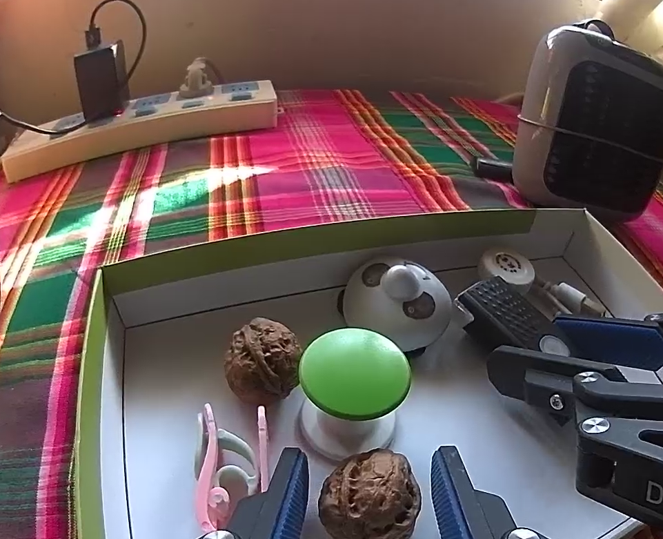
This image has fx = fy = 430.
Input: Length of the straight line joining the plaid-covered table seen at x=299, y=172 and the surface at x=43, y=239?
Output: 17.4 cm
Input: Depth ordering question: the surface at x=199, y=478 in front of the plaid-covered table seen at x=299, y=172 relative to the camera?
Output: yep
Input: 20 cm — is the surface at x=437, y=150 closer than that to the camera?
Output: nope
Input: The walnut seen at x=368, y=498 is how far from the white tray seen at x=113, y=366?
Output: 10.6 cm
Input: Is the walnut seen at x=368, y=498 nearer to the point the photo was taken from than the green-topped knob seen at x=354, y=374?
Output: yep
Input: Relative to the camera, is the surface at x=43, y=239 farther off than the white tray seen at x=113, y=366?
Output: yep
